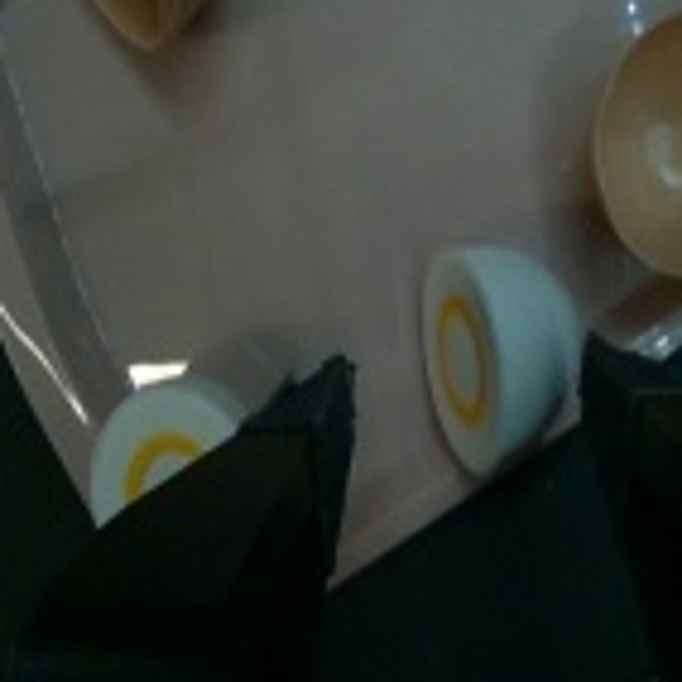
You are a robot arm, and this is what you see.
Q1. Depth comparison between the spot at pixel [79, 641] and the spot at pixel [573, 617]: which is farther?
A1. the spot at pixel [573, 617]

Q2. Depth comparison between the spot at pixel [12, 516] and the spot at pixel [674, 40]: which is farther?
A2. the spot at pixel [12, 516]

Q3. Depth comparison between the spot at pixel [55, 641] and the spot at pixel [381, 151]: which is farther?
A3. the spot at pixel [381, 151]

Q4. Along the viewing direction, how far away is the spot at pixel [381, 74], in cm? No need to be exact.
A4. 19 centimetres

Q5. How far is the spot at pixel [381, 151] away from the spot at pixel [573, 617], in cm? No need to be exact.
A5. 10 centimetres

